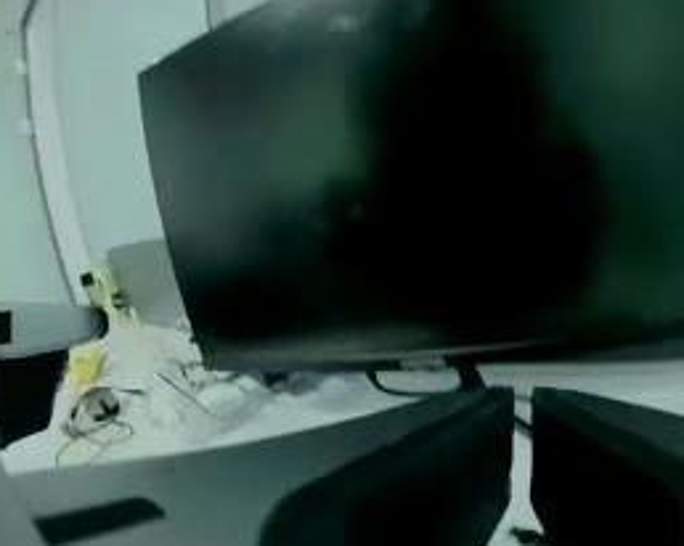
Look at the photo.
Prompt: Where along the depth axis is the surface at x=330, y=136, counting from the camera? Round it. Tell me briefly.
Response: Around 34 centimetres.

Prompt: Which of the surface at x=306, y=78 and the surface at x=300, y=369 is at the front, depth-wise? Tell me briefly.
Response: Pretty sure it's the surface at x=306, y=78.

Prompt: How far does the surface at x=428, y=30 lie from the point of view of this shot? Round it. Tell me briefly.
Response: The surface at x=428, y=30 sits about 26 centimetres away.

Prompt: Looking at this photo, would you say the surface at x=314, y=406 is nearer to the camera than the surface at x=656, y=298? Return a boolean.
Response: False

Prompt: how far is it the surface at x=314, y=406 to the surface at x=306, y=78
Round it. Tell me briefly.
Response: Around 41 centimetres.

